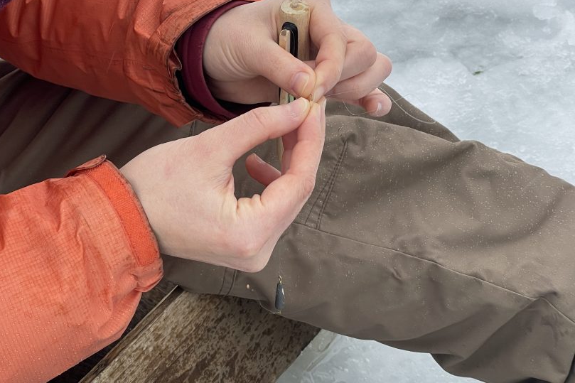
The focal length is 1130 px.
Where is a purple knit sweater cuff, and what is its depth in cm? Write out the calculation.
Pixel: (196, 67)
Edge pixels: (200, 19), (210, 115)
Apparent span = sqrt((210 - 200)**2 + (115 - 19)**2) = 97 px
True span ~ 9.1 cm
Distance = focal length * true span / apparent span = 1130 * 9.1 / 97 = 106.0 cm
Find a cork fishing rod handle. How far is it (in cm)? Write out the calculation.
Pixel: (303, 42)
Edge pixels: (279, 162), (298, 0)
Apparent span = sqrt((298 - 279)**2 + (162 - 0)**2) = 163 px
True span ~ 14.2 cm
Distance = focal length * true span / apparent span = 1130 * 14.2 / 163 = 98.4 cm
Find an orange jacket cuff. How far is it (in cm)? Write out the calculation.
Pixel: (126, 218)
Edge pixels: (96, 158), (158, 281)
Apparent span = sqrt((158 - 96)**2 + (281 - 158)**2) = 138 px
True span ~ 10.9 cm
Distance = focal length * true span / apparent span = 1130 * 10.9 / 138 = 89.3 cm
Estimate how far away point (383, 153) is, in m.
1.061
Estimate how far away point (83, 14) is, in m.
1.105
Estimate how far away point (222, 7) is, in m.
1.066
